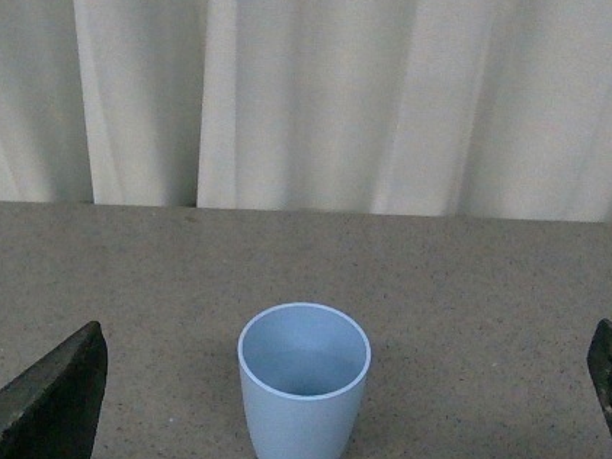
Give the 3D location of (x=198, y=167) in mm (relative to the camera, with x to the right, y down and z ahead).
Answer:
(-119, -68, 637)

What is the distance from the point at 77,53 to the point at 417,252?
41.1 cm

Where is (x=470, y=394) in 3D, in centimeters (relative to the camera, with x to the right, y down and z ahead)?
(12.6, 12.6, 44.9)

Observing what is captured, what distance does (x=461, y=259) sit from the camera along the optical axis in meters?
0.603

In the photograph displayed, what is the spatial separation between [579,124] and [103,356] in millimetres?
609

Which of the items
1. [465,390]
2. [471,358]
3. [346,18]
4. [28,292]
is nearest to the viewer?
[465,390]

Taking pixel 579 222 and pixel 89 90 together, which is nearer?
pixel 89 90

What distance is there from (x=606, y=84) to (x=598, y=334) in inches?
21.96

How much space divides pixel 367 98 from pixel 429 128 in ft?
0.239

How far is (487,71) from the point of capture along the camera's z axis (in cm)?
59.0

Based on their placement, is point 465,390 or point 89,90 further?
point 89,90

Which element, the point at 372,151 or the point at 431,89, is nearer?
the point at 431,89

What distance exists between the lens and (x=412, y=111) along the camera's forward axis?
1.962 feet

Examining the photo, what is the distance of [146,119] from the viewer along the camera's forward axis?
1.984 ft

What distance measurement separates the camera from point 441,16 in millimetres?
541

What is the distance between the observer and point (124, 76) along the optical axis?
57.4cm

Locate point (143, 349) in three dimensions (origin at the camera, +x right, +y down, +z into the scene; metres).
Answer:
(-0.134, 0.099, 0.475)

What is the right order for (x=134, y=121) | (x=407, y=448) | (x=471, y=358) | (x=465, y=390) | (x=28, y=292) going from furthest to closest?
(x=134, y=121) → (x=28, y=292) → (x=471, y=358) → (x=465, y=390) → (x=407, y=448)

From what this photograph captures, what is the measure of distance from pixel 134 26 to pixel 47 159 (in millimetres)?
202

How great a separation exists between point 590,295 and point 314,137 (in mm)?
319

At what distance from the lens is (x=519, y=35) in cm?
57.0

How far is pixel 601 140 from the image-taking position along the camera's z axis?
620 mm

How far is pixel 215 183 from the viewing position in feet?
2.124
